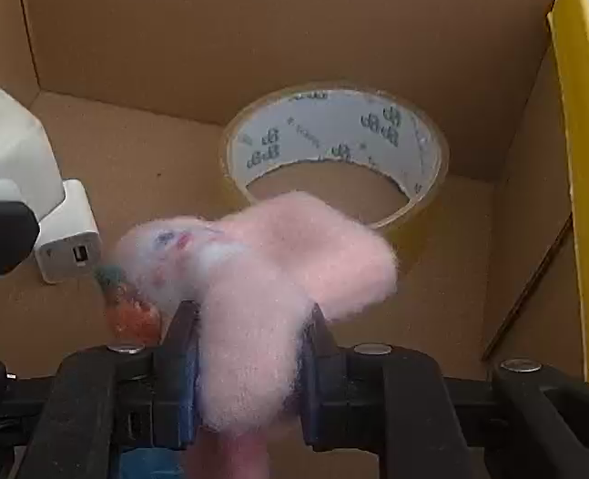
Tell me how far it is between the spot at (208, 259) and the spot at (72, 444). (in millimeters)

73 millimeters

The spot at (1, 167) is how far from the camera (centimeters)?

14.1 centimeters

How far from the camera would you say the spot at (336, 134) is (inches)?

11.6 inches

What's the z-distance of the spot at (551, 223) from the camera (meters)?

0.202 meters

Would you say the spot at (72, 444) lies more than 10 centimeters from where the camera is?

no

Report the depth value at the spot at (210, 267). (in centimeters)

13.8 centimeters

